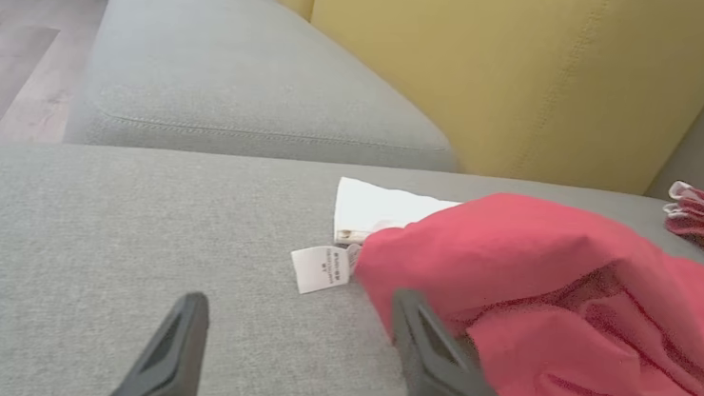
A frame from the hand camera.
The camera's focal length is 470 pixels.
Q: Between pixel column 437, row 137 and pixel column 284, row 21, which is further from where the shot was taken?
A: pixel column 284, row 21
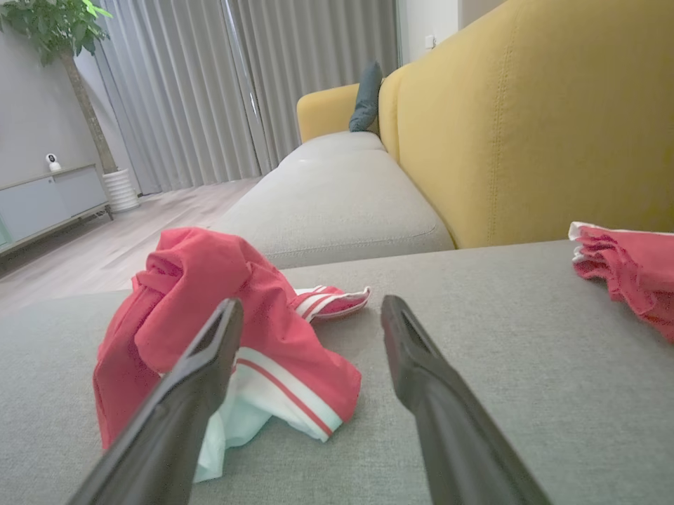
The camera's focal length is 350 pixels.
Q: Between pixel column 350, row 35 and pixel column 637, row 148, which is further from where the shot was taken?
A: pixel column 350, row 35
